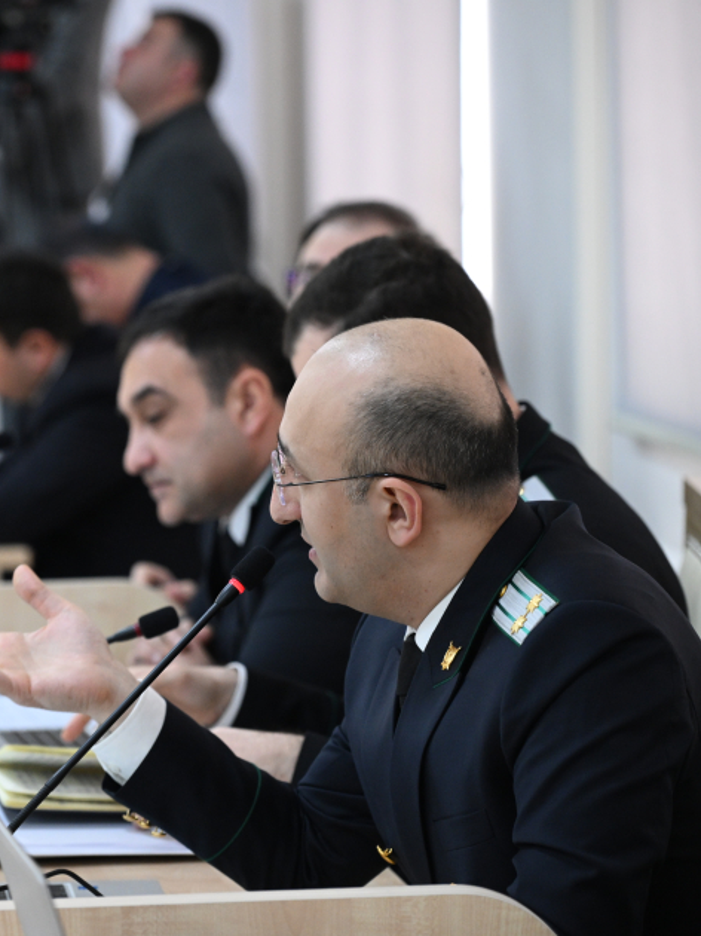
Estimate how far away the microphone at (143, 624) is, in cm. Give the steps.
Edges: (107, 642), (178, 614)
Actual span across the view ≈ 7.3 cm
Span in pixels = sqrt((178 - 107)^2 + (642 - 614)^2) = 76 px
Focal length ≈ 4670 px
Depth = focal length * actual span / span in pixels = 4670 * 7.3 / 76 = 448.6 cm
